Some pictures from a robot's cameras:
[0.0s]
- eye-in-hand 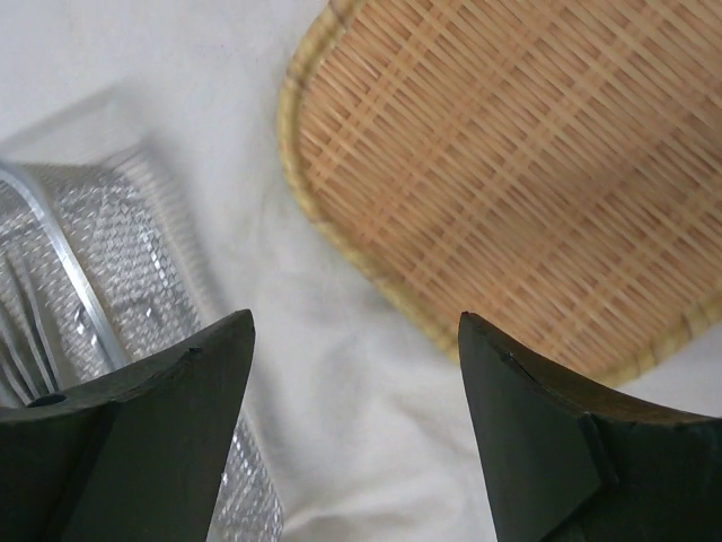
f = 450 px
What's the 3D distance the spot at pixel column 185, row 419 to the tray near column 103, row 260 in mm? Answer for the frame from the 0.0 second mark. 142 millimeters
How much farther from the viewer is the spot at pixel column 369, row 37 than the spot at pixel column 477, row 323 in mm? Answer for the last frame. 56 millimeters
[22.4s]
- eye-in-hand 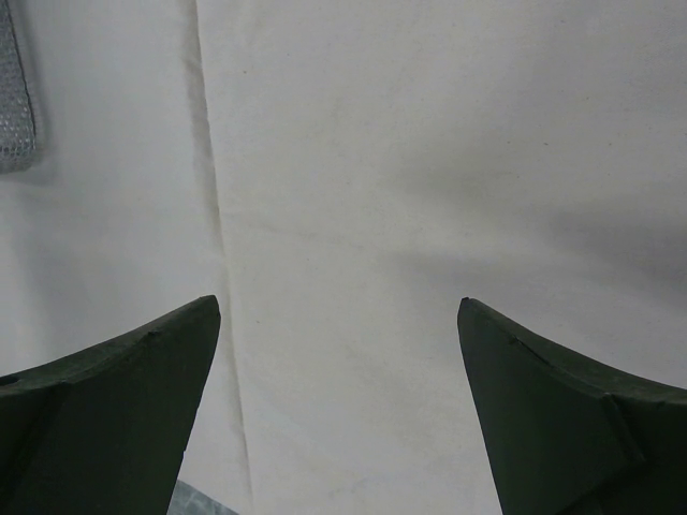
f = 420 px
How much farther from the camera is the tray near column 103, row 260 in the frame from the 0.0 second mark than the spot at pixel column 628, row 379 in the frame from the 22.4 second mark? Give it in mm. 126 millimeters
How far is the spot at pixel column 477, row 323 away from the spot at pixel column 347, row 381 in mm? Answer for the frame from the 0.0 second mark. 123 millimeters
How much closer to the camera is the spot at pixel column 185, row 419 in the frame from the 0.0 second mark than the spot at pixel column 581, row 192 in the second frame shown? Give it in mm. 74 millimeters
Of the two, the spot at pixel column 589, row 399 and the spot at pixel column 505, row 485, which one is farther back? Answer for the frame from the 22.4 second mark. the spot at pixel column 505, row 485
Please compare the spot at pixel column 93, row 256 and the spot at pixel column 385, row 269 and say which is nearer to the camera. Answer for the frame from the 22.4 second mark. the spot at pixel column 385, row 269
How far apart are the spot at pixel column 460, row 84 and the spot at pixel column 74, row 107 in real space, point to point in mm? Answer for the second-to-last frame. 197 millimeters
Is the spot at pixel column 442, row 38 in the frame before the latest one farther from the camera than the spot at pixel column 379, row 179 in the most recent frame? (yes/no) no
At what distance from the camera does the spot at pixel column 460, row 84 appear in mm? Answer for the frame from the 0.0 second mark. 185 millimeters
